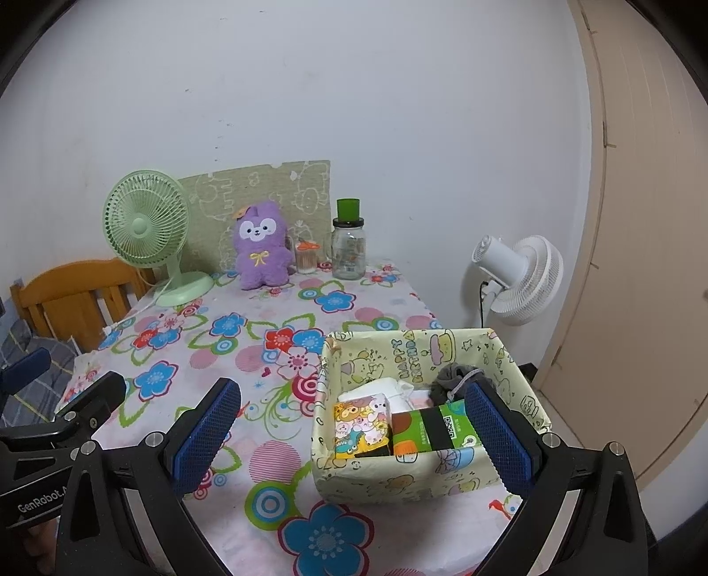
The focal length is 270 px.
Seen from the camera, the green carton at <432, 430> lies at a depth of 20.1 cm.
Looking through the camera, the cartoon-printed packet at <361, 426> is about 22.3 cm away.
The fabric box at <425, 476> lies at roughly 15.8 cm from the camera.
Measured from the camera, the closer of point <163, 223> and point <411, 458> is point <411, 458>.
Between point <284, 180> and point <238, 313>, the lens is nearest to point <238, 313>.
